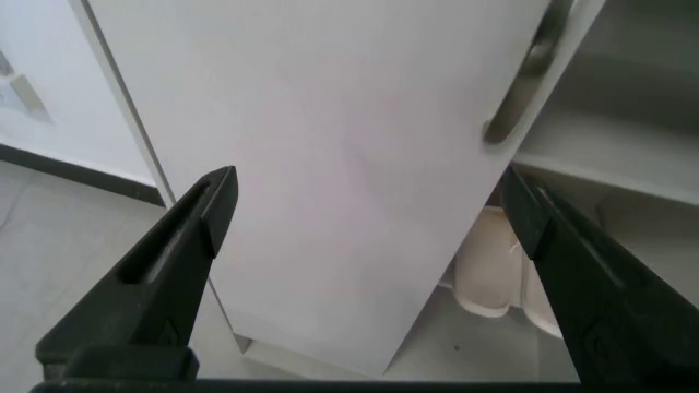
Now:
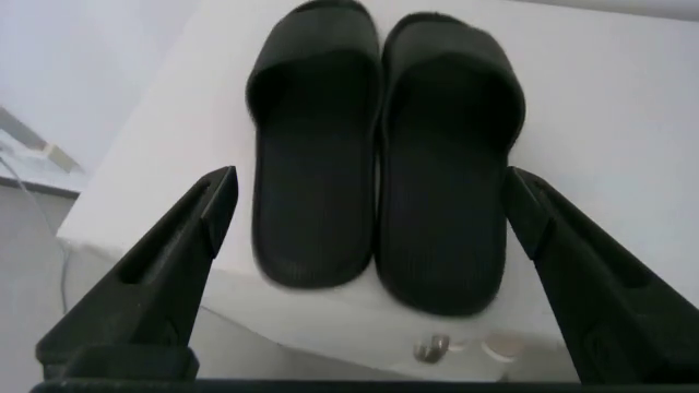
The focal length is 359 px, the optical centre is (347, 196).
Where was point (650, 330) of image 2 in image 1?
on the gripper
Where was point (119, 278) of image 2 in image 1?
on the gripper
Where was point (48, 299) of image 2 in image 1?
out of view
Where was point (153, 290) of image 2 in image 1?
on the gripper
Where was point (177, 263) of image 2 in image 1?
on the gripper
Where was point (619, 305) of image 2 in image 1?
on the gripper
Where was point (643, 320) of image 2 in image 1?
on the gripper
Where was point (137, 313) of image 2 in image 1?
on the gripper
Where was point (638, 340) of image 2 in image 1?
on the gripper
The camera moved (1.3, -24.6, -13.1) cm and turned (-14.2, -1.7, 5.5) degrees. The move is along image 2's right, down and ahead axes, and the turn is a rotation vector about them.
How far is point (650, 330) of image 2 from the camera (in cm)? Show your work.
Same point in image 1: it moves with the camera, so can't triangulate
Estimated depth ≈ 6.7 cm
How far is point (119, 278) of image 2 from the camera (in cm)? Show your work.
Same point in image 1: it moves with the camera, so can't triangulate
Estimated depth ≈ 7.6 cm
